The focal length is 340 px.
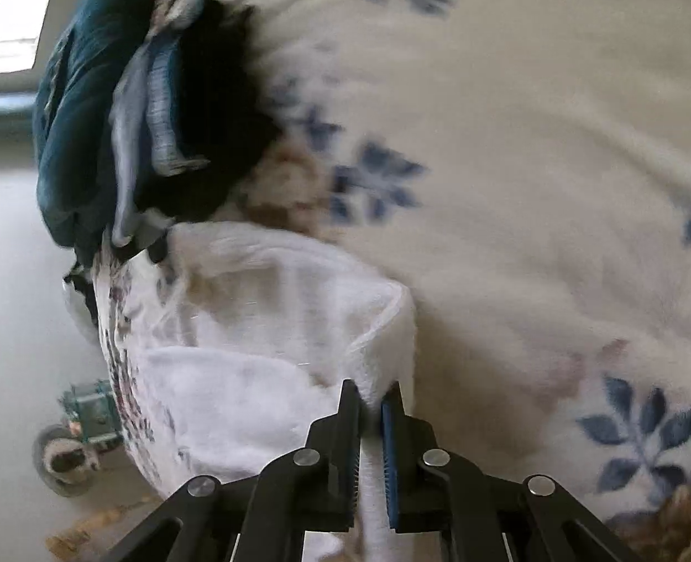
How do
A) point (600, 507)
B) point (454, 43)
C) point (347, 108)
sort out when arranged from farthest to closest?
point (347, 108) > point (454, 43) > point (600, 507)

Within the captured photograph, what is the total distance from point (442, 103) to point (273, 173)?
14.3 centimetres

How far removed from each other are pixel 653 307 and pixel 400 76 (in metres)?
0.182

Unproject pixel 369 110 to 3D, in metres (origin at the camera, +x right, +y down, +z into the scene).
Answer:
(0.013, -0.107, 0.193)

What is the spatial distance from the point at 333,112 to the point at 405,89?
0.189 feet

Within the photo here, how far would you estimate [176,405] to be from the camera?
1.406 ft

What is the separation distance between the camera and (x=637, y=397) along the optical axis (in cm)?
10.5

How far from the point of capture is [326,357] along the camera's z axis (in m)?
0.226

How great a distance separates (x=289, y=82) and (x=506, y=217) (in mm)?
200

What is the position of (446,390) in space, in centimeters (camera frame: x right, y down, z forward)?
(5.4, 5.8, 16.8)

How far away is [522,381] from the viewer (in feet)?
0.465

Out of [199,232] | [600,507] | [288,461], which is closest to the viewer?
[288,461]

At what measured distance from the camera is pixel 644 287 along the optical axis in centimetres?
10.4

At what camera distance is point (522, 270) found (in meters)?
0.142

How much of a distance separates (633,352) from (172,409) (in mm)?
547

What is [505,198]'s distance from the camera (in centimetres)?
14.5

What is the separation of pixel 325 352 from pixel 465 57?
0.666 ft

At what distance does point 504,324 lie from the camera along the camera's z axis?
0.148m

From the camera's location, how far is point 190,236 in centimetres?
28.5

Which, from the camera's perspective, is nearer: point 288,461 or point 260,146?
point 288,461

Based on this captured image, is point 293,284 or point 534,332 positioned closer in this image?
point 534,332

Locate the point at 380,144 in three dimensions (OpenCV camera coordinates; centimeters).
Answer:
(1.9, -8.2, 19.1)
